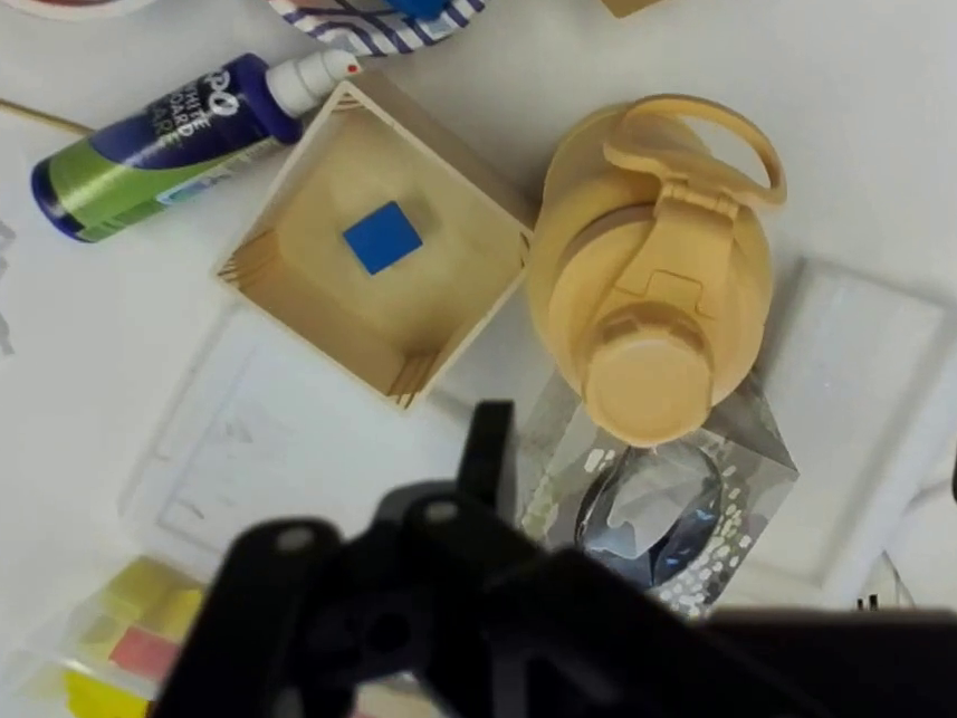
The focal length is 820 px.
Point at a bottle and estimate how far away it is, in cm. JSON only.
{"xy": [158, 158], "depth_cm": 42.4}
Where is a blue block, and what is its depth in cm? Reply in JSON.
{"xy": [381, 238], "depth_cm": 46.0}
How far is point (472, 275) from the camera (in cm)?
48.1
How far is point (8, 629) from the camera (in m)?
0.588
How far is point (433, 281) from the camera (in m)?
0.483
